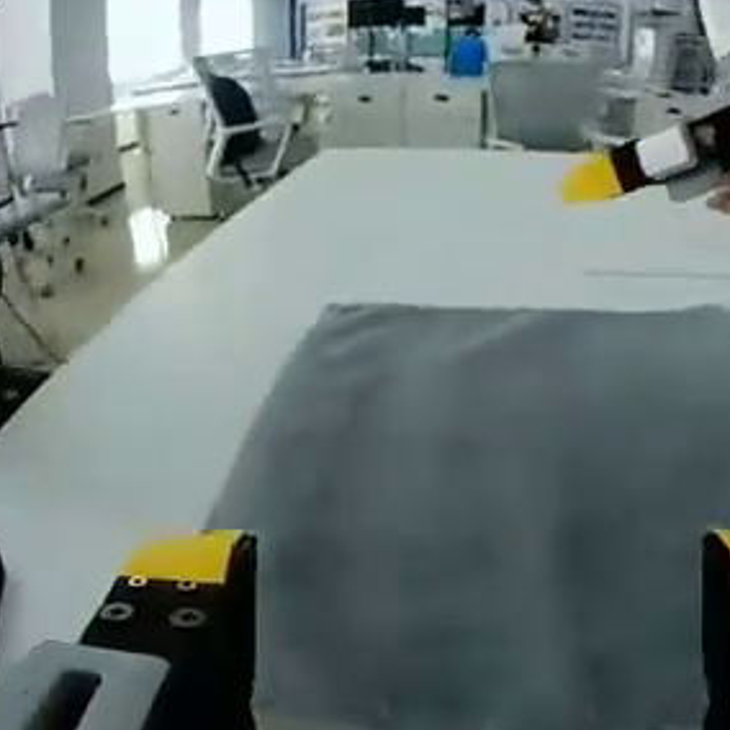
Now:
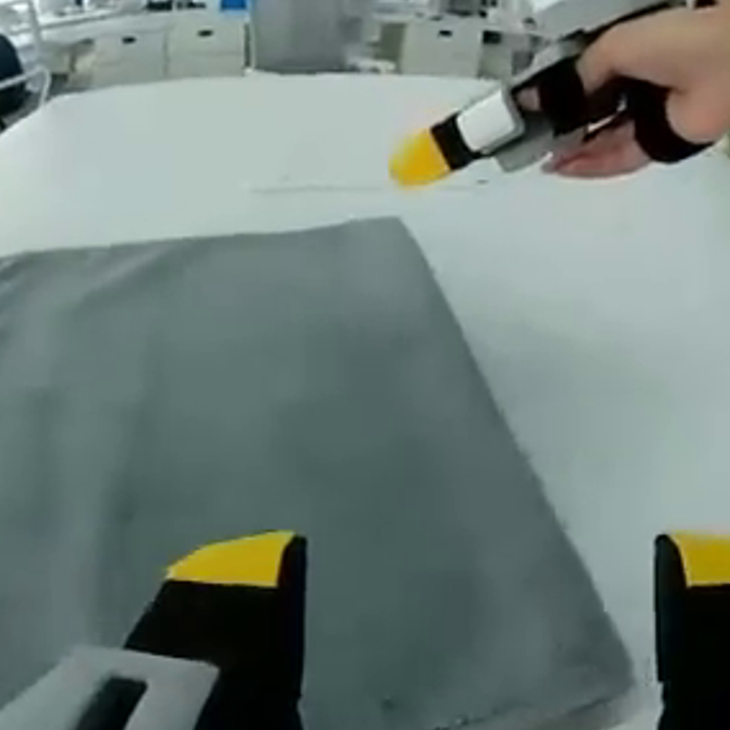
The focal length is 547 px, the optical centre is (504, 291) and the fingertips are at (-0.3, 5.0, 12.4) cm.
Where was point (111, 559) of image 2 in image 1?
[558, 578]
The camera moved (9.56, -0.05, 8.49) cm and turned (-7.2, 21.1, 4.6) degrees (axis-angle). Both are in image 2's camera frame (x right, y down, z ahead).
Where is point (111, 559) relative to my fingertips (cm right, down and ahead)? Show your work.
In image 1: (558, 578)
Lens distortion: too large to triangulate
Depth by eye ≈ 15.1 cm
Right of the camera ≈ -15.2 cm
Down from the camera ≈ 10.4 cm
From the fingertips = (right, down, depth) − fingertips = (-15.2, 10.4, 15.1) − (-0.3, 5.0, 12.4) = (-14.9, 5.4, 2.7) cm
Would closing now pinch that exact spot? no
